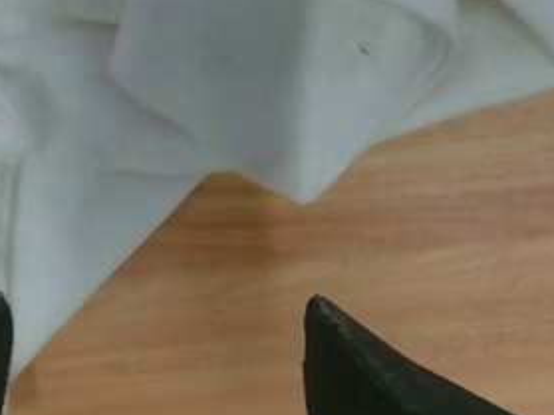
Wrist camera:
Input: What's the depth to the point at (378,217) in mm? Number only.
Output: 191
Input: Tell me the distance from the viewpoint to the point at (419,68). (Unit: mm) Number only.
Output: 156
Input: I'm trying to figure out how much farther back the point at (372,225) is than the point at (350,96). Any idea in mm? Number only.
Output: 34
